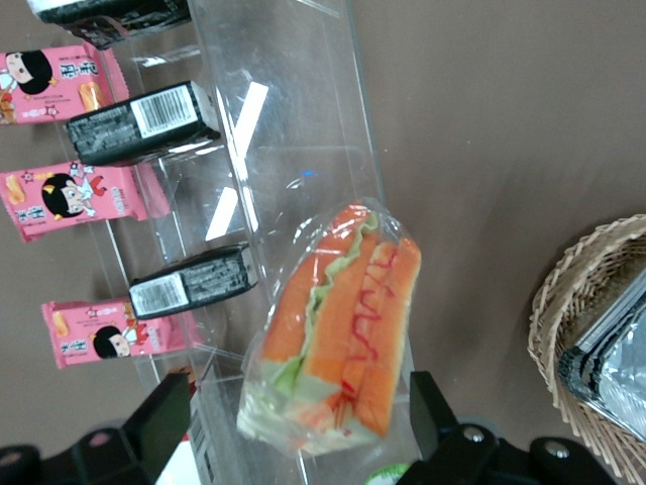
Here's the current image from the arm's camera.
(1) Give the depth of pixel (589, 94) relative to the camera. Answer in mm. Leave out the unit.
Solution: 339
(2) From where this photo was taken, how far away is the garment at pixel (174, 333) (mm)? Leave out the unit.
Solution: no garment visible
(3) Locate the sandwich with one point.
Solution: (343, 332)
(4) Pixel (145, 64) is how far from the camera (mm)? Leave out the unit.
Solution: 333
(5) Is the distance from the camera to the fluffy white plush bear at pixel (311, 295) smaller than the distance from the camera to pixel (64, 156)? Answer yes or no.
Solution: not visible
